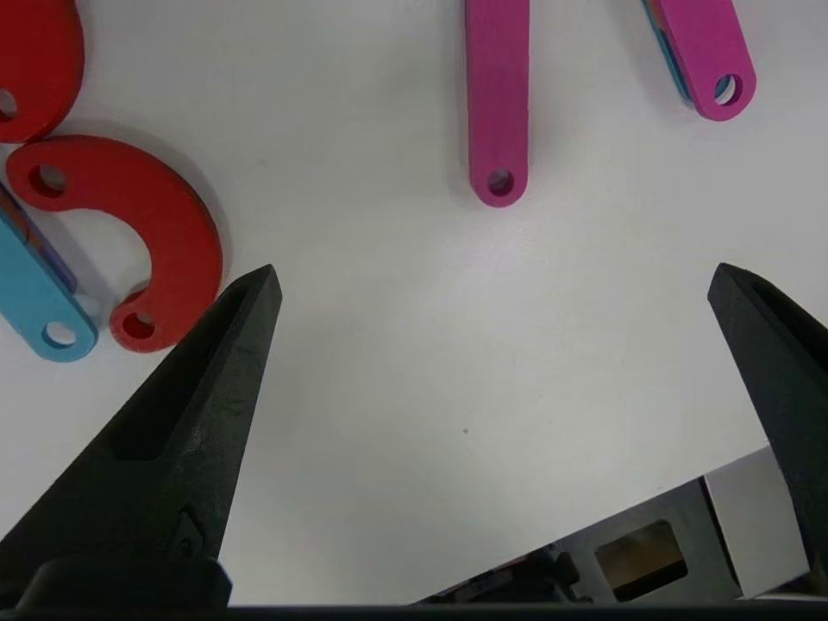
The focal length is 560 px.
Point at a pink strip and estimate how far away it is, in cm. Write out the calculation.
Position in the image: (489, 139)
Edges: (467, 103), (527, 103)
Span in pixels = 527 − 467 = 60 px
Actual span ≈ 1.8 cm
Depth = focal length × actual span / span in pixels = 560 × 1.8 / 60 = 16.8 cm
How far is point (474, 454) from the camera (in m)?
0.236
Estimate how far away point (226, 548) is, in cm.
23.9
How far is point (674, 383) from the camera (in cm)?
23.5
